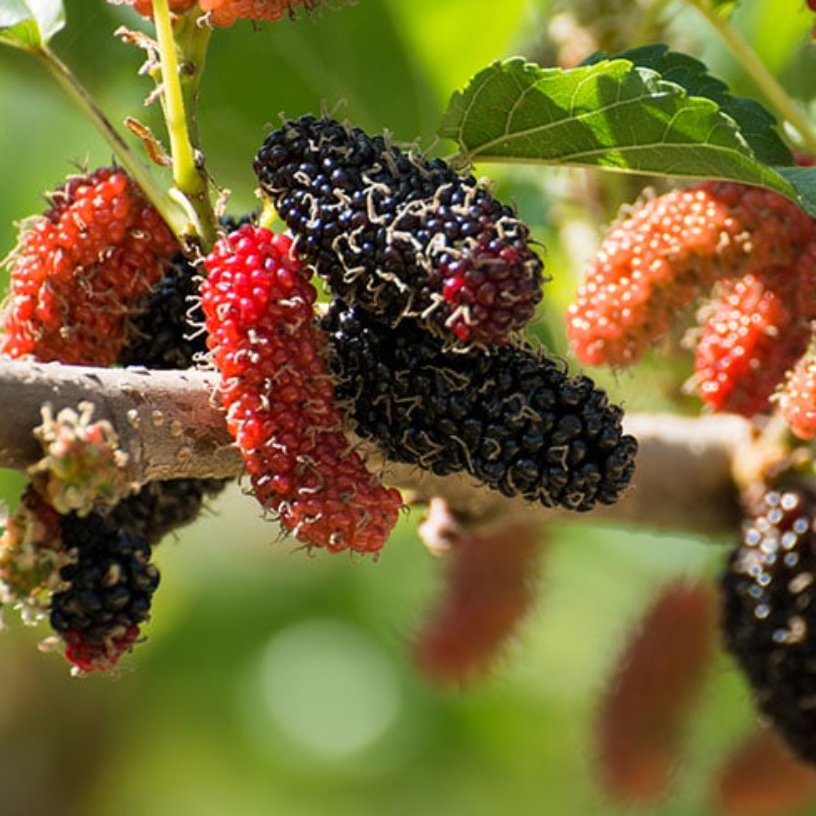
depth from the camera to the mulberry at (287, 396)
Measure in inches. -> 7.3 inches
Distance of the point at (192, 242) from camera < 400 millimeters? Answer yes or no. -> Yes
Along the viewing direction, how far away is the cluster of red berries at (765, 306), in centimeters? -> 21.6 centimeters
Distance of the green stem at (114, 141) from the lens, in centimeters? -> 20.1 centimeters
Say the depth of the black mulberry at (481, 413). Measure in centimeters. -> 19.1 centimeters
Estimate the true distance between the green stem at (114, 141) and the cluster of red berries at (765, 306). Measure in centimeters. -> 5.7 centimeters
